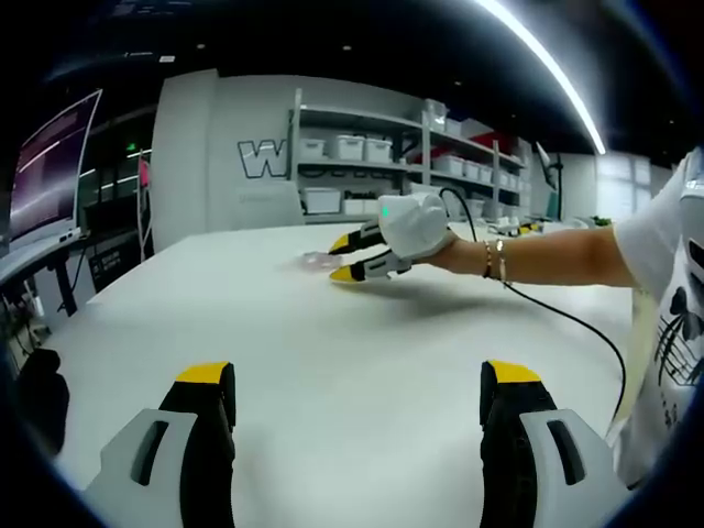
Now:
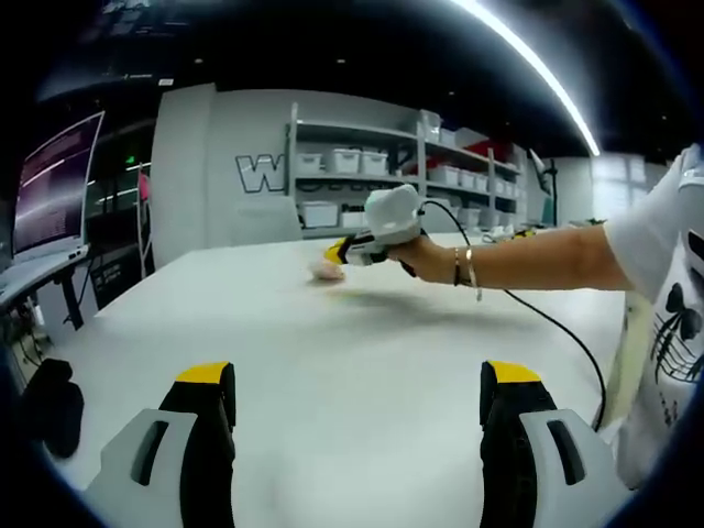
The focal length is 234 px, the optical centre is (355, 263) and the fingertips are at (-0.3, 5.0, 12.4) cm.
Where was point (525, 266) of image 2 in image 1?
[533, 262]
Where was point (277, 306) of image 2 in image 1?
[278, 294]
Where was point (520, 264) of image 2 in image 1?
[529, 260]
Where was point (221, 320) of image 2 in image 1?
[219, 307]
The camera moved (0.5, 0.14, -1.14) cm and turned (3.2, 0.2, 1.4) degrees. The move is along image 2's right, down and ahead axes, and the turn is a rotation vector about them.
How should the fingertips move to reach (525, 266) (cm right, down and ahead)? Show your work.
Match in image 1: (533, 262)
Lens distortion: too large to triangulate
Depth by eye ≈ 23.5 cm
Right of the camera ≈ 21.1 cm
Down from the camera ≈ 0.4 cm
From the fingertips = (right, down, depth) - fingertips = (21.1, 0.4, 23.5) - (-0.3, 5.0, 12.4) = (21.4, -4.6, 11.1) cm
Would closing now pinch that exact spot? no
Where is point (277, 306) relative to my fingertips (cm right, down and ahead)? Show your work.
Match in image 1: (278, 294)
Lens distortion: small
With the camera's turn undone = (278, 294) rotated by (-3.2, -0.2, -1.4) degrees = (277, 309)
Shift in y = 309 - 306 = 3 px, too small to triangulate
Depth by eye ≈ 35.4 cm
Right of the camera ≈ -12.5 cm
Down from the camera ≈ 6.8 cm
From the fingertips = (right, down, depth) - fingertips = (-12.5, 6.8, 35.4) - (-0.3, 5.0, 12.4) = (-12.2, 1.8, 23.0) cm
Would closing now pinch that exact spot? no
